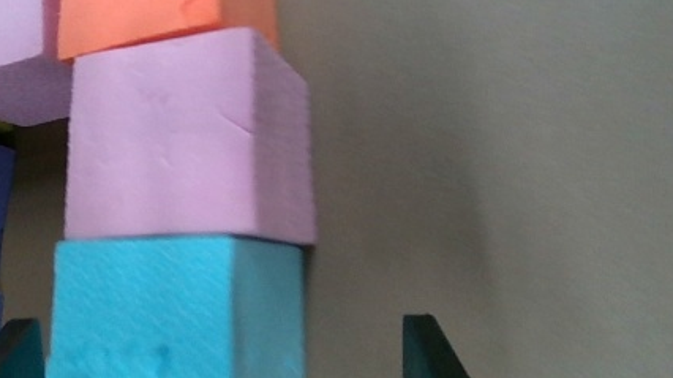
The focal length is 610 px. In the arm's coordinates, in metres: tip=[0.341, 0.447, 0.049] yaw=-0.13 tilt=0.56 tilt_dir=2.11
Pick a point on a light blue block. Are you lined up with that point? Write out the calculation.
Light blue block: pixel (174, 364)
Spot straight below the gripper: (224, 326)
Offset right in the picture ≈ -0.009 m
Offset up in the picture ≈ -0.008 m
Picture right, in the arm's axes = (cos(yaw), sin(yaw)) = (cos(-0.13), sin(-0.13)) = (0.992, -0.130)
Picture up, in the arm's axes = (-sin(yaw), cos(yaw)) = (0.130, 0.992)
Move = offset right × picture right + offset up × picture up = -0.009 × (0.992, -0.130) + (-0.008) × (0.130, 0.992) = (-0.010, -0.007) m
New position = tip + move = (0.341, 0.447) + (-0.010, -0.007) = (0.331, 0.440) m
Distance to move = √((-0.010)² + (-0.007)²) = 0.012 m
Lined up (within 0.02 m)? 0.012 < 0.02, so yes
